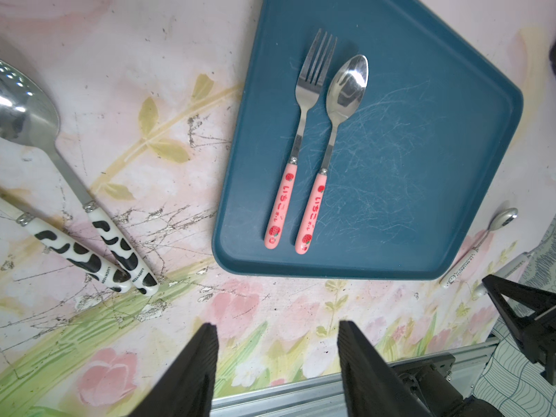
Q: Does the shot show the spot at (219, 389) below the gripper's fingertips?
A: yes
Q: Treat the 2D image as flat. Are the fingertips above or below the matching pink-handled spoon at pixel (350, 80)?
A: below
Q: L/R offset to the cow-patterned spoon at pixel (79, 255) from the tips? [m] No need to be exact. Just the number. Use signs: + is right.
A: -0.15
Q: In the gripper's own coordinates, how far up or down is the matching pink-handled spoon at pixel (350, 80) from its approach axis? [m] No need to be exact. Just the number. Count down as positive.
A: -0.09
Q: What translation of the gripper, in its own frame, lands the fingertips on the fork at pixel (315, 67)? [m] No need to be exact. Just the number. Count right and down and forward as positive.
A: 0.03, -0.10, 0.16
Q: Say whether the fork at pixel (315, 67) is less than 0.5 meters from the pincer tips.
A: yes
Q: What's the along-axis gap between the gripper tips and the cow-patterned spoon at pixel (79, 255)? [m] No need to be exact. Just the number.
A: 0.08
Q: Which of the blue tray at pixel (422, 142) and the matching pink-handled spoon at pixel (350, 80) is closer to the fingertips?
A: matching pink-handled spoon
